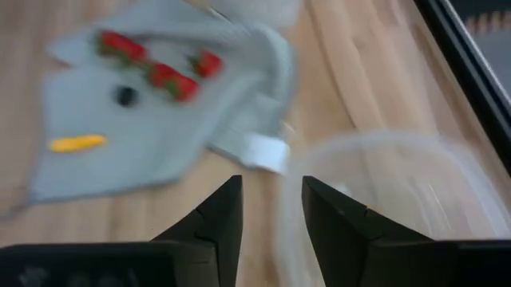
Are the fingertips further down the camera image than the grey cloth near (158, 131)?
yes
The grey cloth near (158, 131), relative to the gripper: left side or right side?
left
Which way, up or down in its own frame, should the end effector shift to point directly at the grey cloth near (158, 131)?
down
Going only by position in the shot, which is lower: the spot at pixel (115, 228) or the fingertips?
the spot at pixel (115, 228)
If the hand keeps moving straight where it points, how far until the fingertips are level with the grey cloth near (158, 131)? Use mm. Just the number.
192
